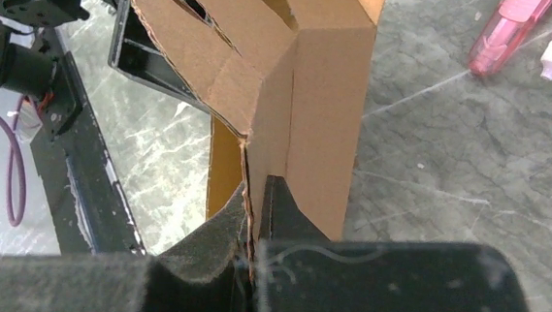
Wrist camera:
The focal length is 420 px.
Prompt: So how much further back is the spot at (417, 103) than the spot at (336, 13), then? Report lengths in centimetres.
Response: 12.9 centimeters

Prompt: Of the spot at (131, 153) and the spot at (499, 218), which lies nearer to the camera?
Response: the spot at (499, 218)

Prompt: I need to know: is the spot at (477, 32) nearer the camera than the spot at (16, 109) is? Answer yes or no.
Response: yes

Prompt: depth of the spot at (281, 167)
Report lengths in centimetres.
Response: 15.3 centimeters

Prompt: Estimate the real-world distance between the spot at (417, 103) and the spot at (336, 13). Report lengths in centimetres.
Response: 15.0 centimeters

